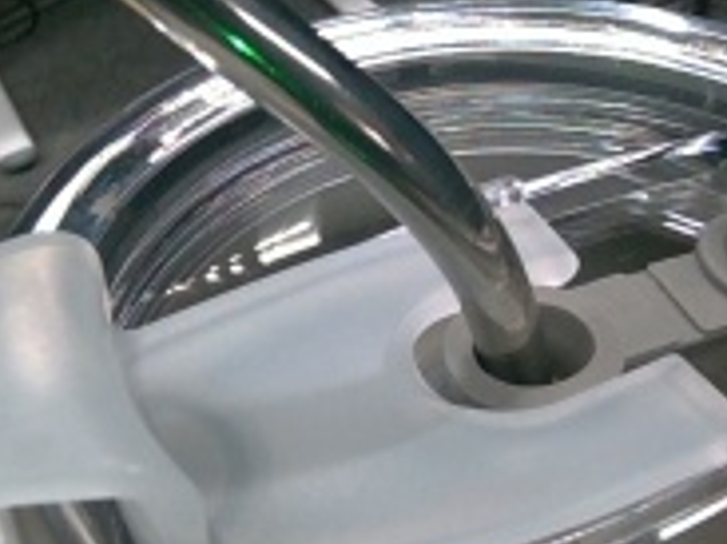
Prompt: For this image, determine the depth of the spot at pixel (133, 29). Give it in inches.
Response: 77.2 inches

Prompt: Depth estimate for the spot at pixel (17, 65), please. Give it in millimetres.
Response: 1897 millimetres

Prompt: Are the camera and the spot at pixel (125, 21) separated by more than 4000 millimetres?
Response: No

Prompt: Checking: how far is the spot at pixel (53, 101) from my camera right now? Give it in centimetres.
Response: 178.5 centimetres

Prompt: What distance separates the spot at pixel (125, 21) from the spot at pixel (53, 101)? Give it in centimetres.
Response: 31.4 centimetres

